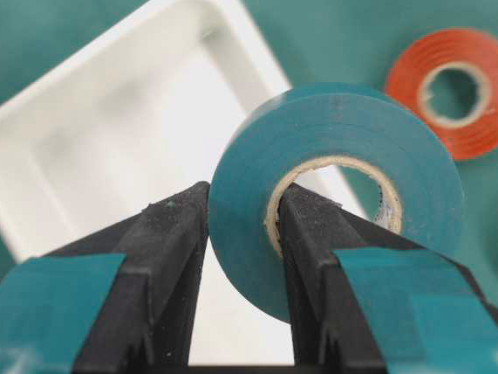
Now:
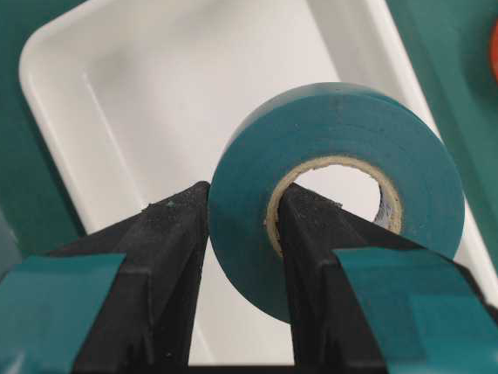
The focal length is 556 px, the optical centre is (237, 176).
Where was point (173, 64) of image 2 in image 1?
[109, 140]
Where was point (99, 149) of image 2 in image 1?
[51, 224]
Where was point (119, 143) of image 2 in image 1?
[68, 216]
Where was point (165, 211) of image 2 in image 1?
on the gripper
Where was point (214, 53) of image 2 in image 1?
[143, 127]
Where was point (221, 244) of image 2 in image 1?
moved
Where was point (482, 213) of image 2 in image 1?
hidden
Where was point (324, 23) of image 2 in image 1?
[237, 91]
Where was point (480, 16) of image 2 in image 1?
[374, 72]
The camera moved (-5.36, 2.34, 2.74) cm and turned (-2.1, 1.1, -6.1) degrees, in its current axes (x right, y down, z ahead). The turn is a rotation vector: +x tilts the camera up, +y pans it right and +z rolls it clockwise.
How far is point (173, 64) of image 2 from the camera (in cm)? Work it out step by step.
Same point in image 1: (109, 140)
Lens distortion: small
Corrected for the turn = (109, 140) rotated by (2.1, -1.1, 6.1) degrees = (103, 105)
Disparity in x = 103 - 173 = -70 px
Pixels from centre = 103 - 237 = -134 px
Depth = (focal length · move right - pixels from centre · move ahead) / disparity = (556 · (-5.36) - (-134) · 2.74) / (-70) = (-2980.16 - (-367.16)) / (-70) = -2613 / (-70) = 37.3 cm
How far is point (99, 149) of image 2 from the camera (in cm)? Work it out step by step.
Same point in image 1: (51, 224)
Lens distortion: small
Corrected for the turn = (51, 224) rotated by (2.1, -1.1, 6.1) degrees = (36, 183)
Disparity in x = 36 - 99 = -63 px
Pixels from centre = 36 - 237 = -201 px
Depth = (focal length · move right - pixels from centre · move ahead) / disparity = (556 · (-5.36) - (-201) · 2.74) / (-63) = (-2980.16 - (-550.74)) / (-63) = -2429.42 / (-63) = 38.6 cm
